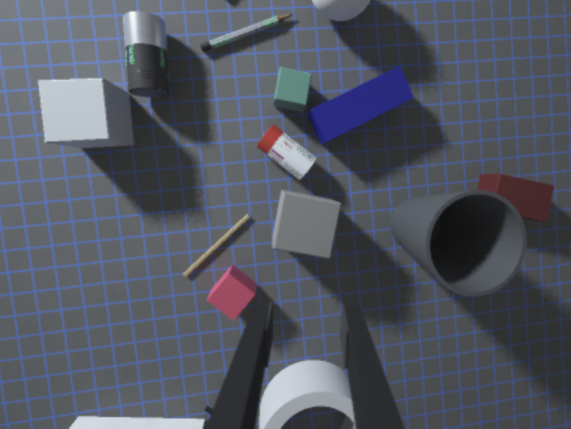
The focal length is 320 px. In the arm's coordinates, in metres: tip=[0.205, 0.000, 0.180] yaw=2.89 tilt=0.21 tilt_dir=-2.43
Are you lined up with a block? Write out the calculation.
Block: at (306, 224)
Where the gripper would land: (286, 239)
Offset right in the image ≈ 0.013 m
Offset up in the image ≈ 0.023 m
Image right, in the arm's axes = (cos(yaw), sin(yaw)) = (cos(2.89), sin(2.89)) = (-0.969, 0.249)
Image up, in the arm's axes = (-sin(yaw), cos(yaw)) = (-0.249, -0.969)
Move = offset right × image right + offset up × image up = 0.013 × (-0.969, 0.249) + 0.023 × (-0.249, -0.969) = (-0.018, -0.019) m
Goal = tip + move = (0.205, 0.000) + (-0.018, -0.019) = (0.187, -0.019) m
Distance to move = √((-0.018)² + (-0.019)²) = 0.026 m
Lined up (within 0.02 m)? 0.026 ≥ 0.02, so no
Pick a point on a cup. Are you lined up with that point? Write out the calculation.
Cup: at (463, 238)
Where the gripper would land: (286, 239)
Offset right in the image ≈ 0.158 m
Offset up in the image ≈ 0.007 m
Image right, in the arm's axes = (cos(yaw), sin(yaw)) = (cos(2.89), sin(2.89)) = (-0.969, 0.249)
Image up, in the arm's axes = (-sin(yaw), cos(yaw)) = (-0.249, -0.969)
Move = offset right × image right + offset up × image up = 0.158 × (-0.969, 0.249) + 0.007 × (-0.249, -0.969) = (-0.155, 0.033) m
Goal = tip + move = (0.205, 0.000) + (-0.155, 0.033) = (0.050, 0.033) m
Distance to move = √((-0.155)² + 0.033²) = 0.158 m
Lined up (within 0.02 m)? 0.158 ≥ 0.02, so no
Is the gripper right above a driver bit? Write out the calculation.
Driver bit: at (216, 246)
Where the gripper would land: (286, 239)
Offset right in the image ≈ -0.067 m
Offset up in the image ≈ -0.005 m
Image right, in the arm's axes = (cos(yaw), sin(yaw)) = (cos(2.89), sin(2.89)) = (-0.969, 0.249)
Image up, in the arm's axes = (-sin(yaw), cos(yaw)) = (-0.249, -0.969)
Move = offset right × image right + offset up × image up = -0.067 × (-0.969, 0.249) + (-0.005) × (-0.249, -0.969) = (0.066, -0.012) m
Goal = tip + move = (0.205, 0.000) + (0.066, -0.012) = (0.271, -0.012) m
Distance to move = √(0.066² + (-0.012)²) = 0.067 m
Lined up (within 0.02 m)? 0.067 ≥ 0.02, so no
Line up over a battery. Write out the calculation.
Battery: at (286, 152)
Where the gripper would land: (286, 239)
Offset right in the image ≈ -0.002 m
Offset up in the image ≈ 0.082 m
Image right, in the arm's axes = (cos(yaw), sin(yaw)) = (cos(2.89), sin(2.89)) = (-0.969, 0.249)
Image up, in the arm's axes = (-sin(yaw), cos(yaw)) = (-0.249, -0.969)
Move = offset right × image right + offset up × image up = -0.002 × (-0.969, 0.249) + 0.082 × (-0.249, -0.969) = (-0.018, -0.080) m
Goal = tip + move = (0.205, 0.000) + (-0.018, -0.080) = (0.187, -0.080) m
Distance to move = √((-0.018)² + (-0.080)²) = 0.082 m
Lined up already (within 0.02 m)? 0.082 ≥ 0.02, so no
